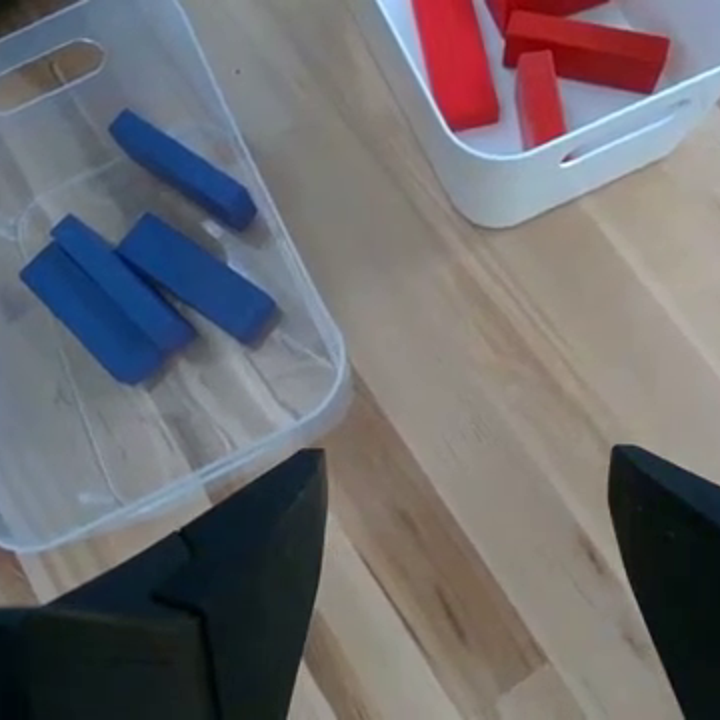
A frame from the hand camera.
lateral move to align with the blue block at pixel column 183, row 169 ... 4.7 in left
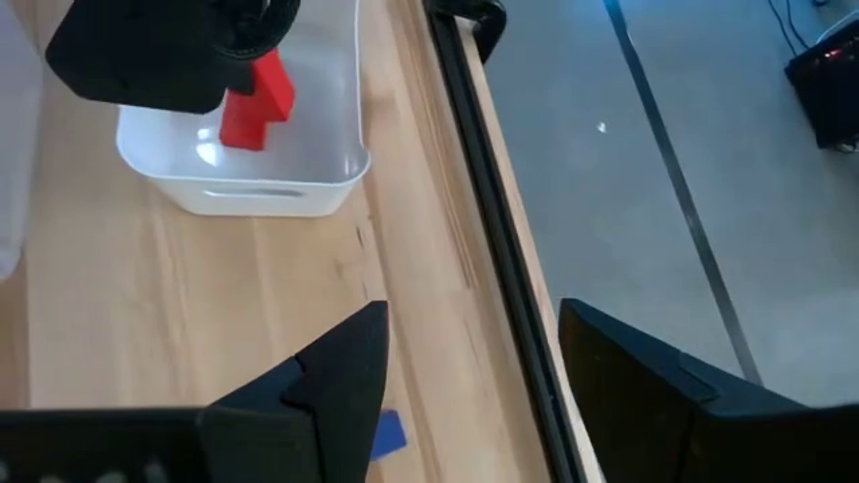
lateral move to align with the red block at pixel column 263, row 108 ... 5.6 in left
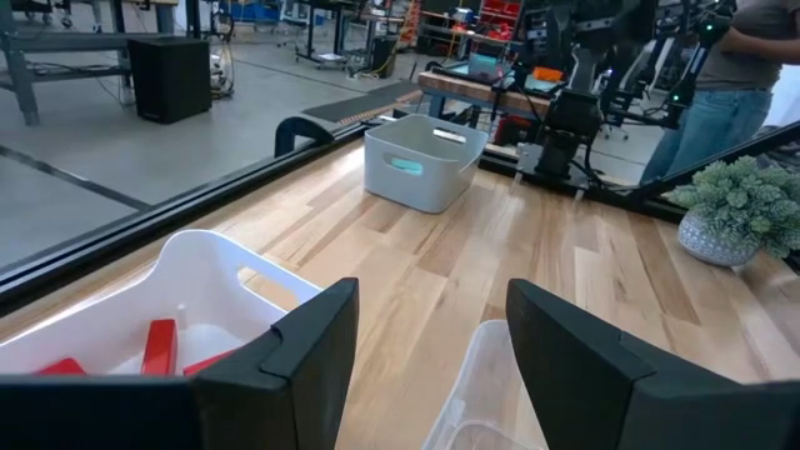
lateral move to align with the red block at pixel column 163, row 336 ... 6.6 in left
